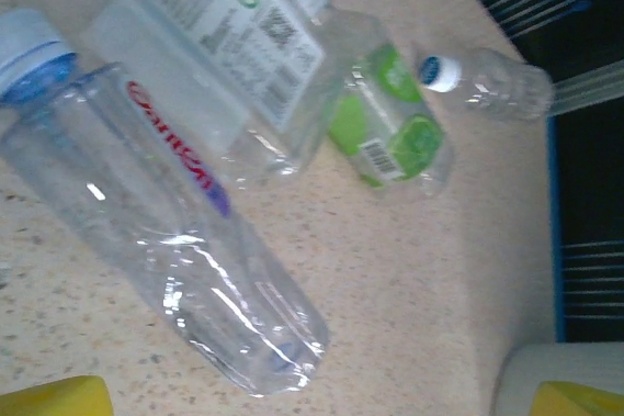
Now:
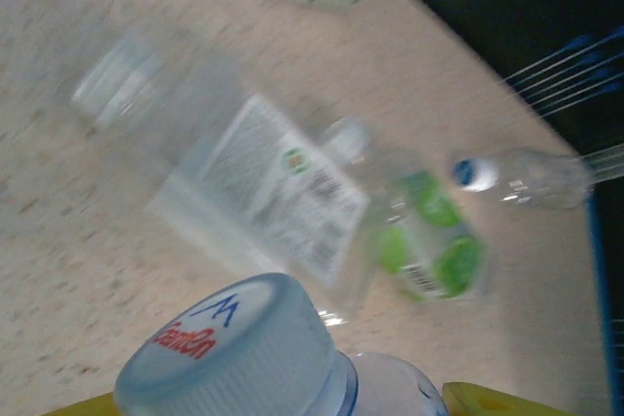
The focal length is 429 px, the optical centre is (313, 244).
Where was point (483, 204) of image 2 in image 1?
[445, 107]
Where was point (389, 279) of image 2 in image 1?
[348, 162]
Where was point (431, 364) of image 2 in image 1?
[387, 255]
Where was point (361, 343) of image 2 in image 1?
[317, 221]
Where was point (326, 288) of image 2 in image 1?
[277, 132]
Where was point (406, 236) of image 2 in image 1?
[365, 106]
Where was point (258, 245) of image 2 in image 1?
[204, 70]
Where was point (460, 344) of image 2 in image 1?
[416, 240]
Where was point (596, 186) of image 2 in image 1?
[556, 115]
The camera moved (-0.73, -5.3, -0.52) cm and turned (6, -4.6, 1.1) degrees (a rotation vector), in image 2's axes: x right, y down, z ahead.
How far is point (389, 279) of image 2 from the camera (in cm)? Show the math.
In image 1: (348, 162)
Lens distortion: small
With the camera's turn undone = (348, 162) rotated by (-6, 4.6, -1.1) degrees = (381, 206)
Disparity in y = 206 - 279 = -73 px
Pixels from centre = 206 - 244 = -38 px
Depth = (focal length · move down - pixels from centre · move ahead) / disparity = (429 · (-5.3) - (-38) · (-0.52)) / (-73) = (-2273.7 - 19.76) / (-73) = -2293.46 / (-73) = 31.4 cm
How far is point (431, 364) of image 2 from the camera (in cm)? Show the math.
In image 1: (387, 255)
Lens distortion: small
With the camera's turn undone = (387, 255) rotated by (-6, 4.6, -1.1) degrees = (424, 299)
Disparity in y = 299 - 364 = -65 px
Pixels from centre = 299 - 244 = 55 px
Depth = (focal length · move down - pixels from centre · move ahead) / disparity = (429 · (-5.3) - 55 · (-0.52)) / (-65) = (-2273.7 - (-28.6)) / (-65) = -2245.1 / (-65) = 34.5 cm
